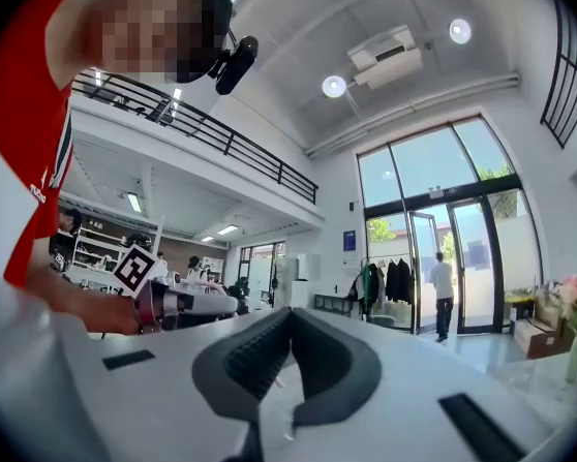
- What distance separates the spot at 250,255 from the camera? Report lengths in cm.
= 581.5
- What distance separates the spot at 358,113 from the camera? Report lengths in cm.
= 324.1
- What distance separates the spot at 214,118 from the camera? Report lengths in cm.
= 272.8
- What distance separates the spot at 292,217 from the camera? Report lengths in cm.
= 333.2
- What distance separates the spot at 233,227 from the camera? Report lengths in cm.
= 408.1
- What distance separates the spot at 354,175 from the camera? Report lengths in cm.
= 352.4
